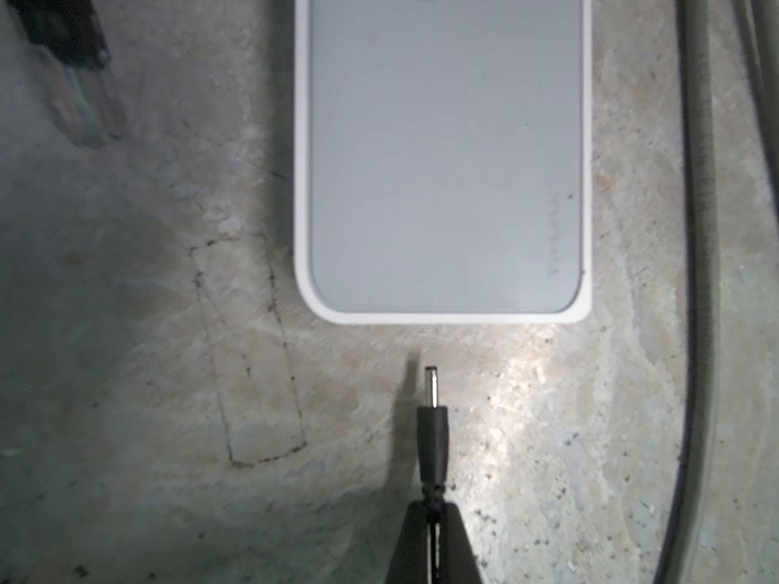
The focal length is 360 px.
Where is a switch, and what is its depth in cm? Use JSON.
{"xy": [443, 151], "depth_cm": 8.3}
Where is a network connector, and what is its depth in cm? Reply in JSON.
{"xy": [74, 96], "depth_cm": 7.8}
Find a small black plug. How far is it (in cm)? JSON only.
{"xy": [431, 427], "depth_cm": 9.1}
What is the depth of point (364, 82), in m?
0.079
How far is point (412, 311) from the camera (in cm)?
8.1
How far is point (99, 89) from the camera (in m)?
0.079
